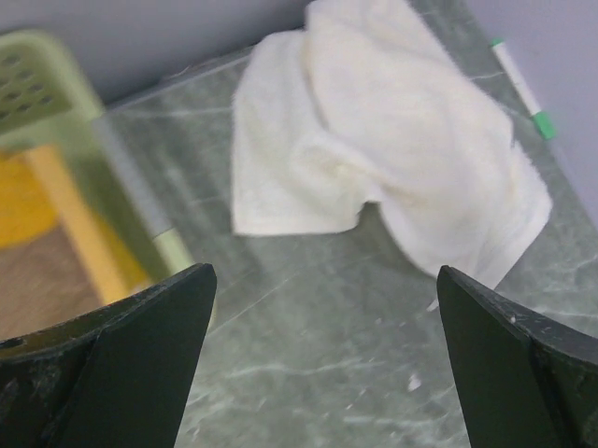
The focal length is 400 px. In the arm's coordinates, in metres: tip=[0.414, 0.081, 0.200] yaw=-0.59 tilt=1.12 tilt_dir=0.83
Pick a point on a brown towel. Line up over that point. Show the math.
Brown towel: at (21, 271)
Spot straight below the gripper: (263, 294)
Offset right in the image ≈ -0.147 m
Offset up in the image ≈ 0.006 m
Image right, in the arm's axes = (cos(yaw), sin(yaw)) = (cos(-0.59), sin(-0.59)) = (0.831, -0.556)
Image up, in the arm's axes = (-sin(yaw), cos(yaw)) = (0.556, 0.831)
Move = offset right × image right + offset up × image up = -0.147 × (0.831, -0.556) + 0.006 × (0.556, 0.831) = (-0.119, 0.087) m
Goal = tip + move = (0.414, 0.081) + (-0.119, 0.087) = (0.295, 0.168) m
Distance to move = √((-0.119)² + 0.087²) = 0.147 m
Lined up before moving (within 0.02 m)? 0.147 ≥ 0.02, so no
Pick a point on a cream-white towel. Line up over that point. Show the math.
Cream-white towel: at (386, 140)
Spot straight below the gripper: (263, 294)
Offset right in the image ≈ 0.091 m
Offset up in the image ≈ 0.130 m
Image right, in the arm's axes = (cos(yaw), sin(yaw)) = (cos(-0.59), sin(-0.59)) = (0.831, -0.556)
Image up, in the arm's axes = (-sin(yaw), cos(yaw)) = (0.556, 0.831)
Move = offset right × image right + offset up × image up = 0.091 × (0.831, -0.556) + 0.130 × (0.556, 0.831) = (0.148, 0.057) m
Goal = tip + move = (0.414, 0.081) + (0.148, 0.057) = (0.562, 0.138) m
Distance to move = √(0.148² + 0.057²) = 0.159 m
Lined up before moving (within 0.02 m)? 0.159 ≥ 0.02, so no
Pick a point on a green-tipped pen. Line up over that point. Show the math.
Green-tipped pen: at (518, 85)
Spot straight below the gripper: (263, 294)
Offset right in the image ≈ 0.260 m
Offset up in the image ≈ 0.230 m
Image right, in the arm's axes = (cos(yaw), sin(yaw)) = (cos(-0.59), sin(-0.59)) = (0.831, -0.556)
Image up, in the arm's axes = (-sin(yaw), cos(yaw)) = (0.556, 0.831)
Move = offset right × image right + offset up × image up = 0.260 × (0.831, -0.556) + 0.230 × (0.556, 0.831) = (0.344, 0.047) m
Goal = tip + move = (0.414, 0.081) + (0.344, 0.047) = (0.758, 0.128) m
Distance to move = √(0.344² + 0.047²) = 0.347 m
Lined up before moving (within 0.02 m)? 0.347 ≥ 0.02, so no
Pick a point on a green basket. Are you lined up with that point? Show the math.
Green basket: at (3, 85)
Spot straight below the gripper: (263, 294)
Offset right in the image ≈ -0.179 m
Offset up in the image ≈ 0.125 m
Image right, in the arm's axes = (cos(yaw), sin(yaw)) = (cos(-0.59), sin(-0.59)) = (0.831, -0.556)
Image up, in the arm's axes = (-sin(yaw), cos(yaw)) = (0.556, 0.831)
Move = offset right × image right + offset up × image up = -0.179 × (0.831, -0.556) + 0.125 × (0.556, 0.831) = (-0.079, 0.203) m
Goal = tip + move = (0.414, 0.081) + (-0.079, 0.203) = (0.335, 0.284) m
Distance to move = √((-0.079)² + 0.203²) = 0.218 m
Lined up (within 0.02 m)? 0.218 ≥ 0.02, so no
